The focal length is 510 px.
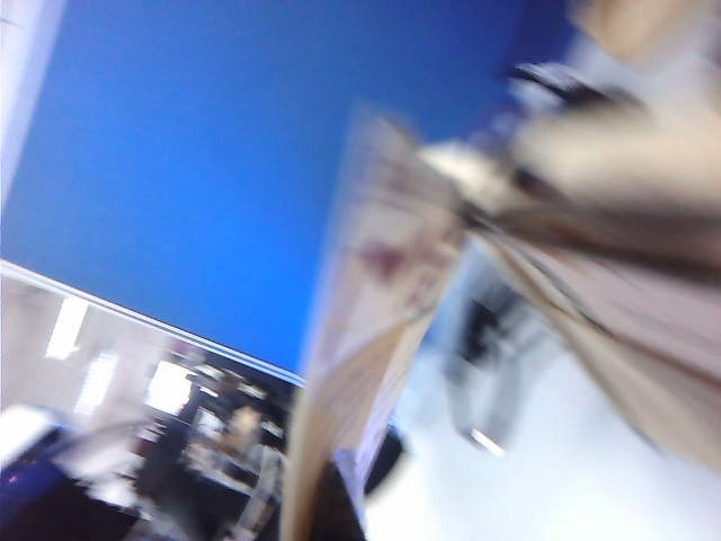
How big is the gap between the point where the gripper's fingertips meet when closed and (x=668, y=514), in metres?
0.195

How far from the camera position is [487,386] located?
397 millimetres

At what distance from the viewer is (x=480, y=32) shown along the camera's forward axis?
1.547 feet

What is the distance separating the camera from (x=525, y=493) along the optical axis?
0.311m

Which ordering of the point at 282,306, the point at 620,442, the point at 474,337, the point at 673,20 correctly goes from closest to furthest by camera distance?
1. the point at 620,442
2. the point at 673,20
3. the point at 474,337
4. the point at 282,306

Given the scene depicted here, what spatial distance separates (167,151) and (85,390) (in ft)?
13.293

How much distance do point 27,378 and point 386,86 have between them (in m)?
4.279

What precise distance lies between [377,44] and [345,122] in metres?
0.073

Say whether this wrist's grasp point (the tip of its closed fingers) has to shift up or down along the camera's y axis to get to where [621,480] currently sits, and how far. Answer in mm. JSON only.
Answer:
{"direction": "down", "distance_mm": 65}

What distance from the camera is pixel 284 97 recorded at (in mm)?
459

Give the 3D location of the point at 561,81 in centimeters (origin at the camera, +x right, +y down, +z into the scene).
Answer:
(13.9, -13.4, 36.9)

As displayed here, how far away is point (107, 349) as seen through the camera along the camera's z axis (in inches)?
149.36

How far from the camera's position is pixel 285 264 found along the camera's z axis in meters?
0.497

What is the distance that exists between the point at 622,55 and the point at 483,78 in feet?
0.435

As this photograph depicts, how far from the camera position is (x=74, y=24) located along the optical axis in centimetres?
41.8

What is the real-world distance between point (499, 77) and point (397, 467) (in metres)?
0.387

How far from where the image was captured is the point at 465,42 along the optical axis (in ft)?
1.548

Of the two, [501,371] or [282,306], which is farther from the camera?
[282,306]

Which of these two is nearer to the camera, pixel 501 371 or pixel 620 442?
pixel 620 442

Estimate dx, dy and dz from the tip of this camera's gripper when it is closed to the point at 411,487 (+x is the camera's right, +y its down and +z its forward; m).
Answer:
(0.049, 0.158, 0.362)

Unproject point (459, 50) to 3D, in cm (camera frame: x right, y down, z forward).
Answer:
(8.5, -20.1, 47.2)

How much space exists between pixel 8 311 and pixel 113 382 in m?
0.875

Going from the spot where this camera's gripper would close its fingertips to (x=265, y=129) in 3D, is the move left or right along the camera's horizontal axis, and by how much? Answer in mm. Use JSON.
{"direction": "left", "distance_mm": 83}

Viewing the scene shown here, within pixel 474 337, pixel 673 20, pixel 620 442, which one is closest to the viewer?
pixel 620 442

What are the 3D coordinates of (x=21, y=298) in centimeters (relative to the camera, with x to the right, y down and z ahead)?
(-244.9, 20.8, 365.2)

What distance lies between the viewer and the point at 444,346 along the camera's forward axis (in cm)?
44.3
